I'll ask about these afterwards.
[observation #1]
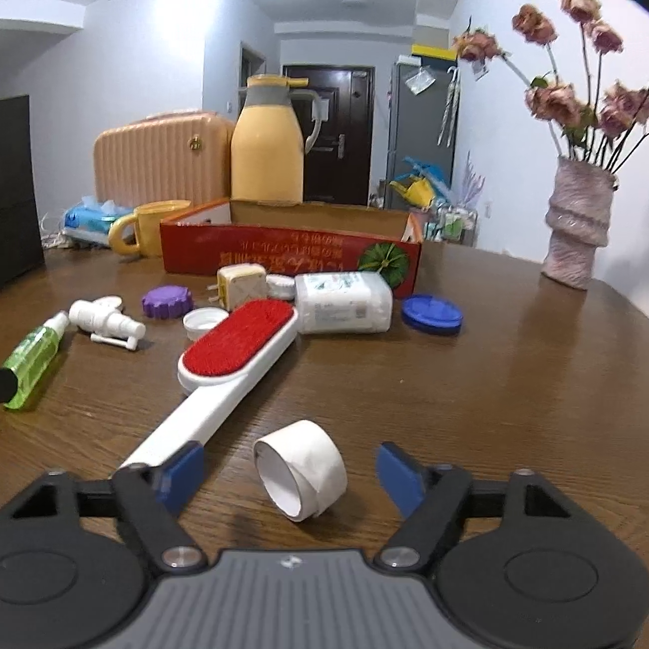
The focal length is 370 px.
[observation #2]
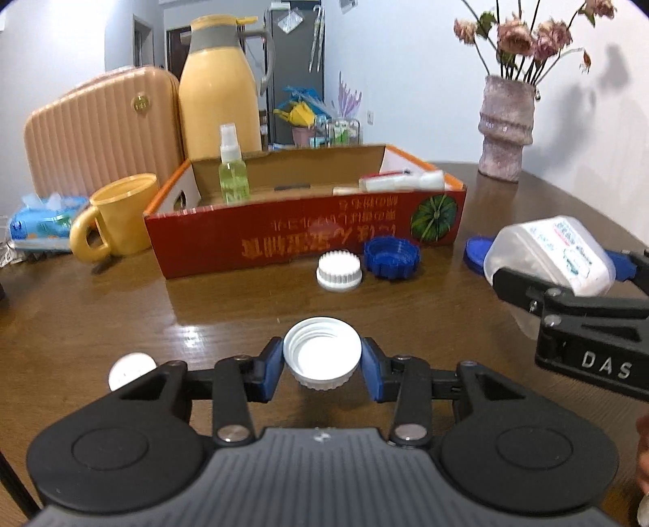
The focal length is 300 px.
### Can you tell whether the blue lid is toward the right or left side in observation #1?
Right.

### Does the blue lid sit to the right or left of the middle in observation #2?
Right.

